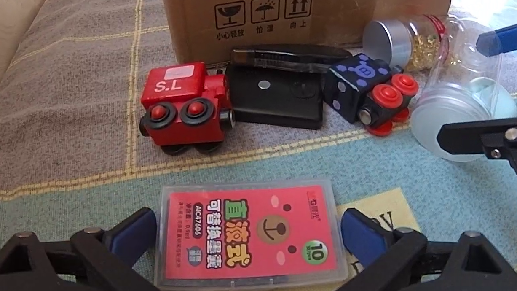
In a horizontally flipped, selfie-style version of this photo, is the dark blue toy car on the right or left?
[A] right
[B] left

B

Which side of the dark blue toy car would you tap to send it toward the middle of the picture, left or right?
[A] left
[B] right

B

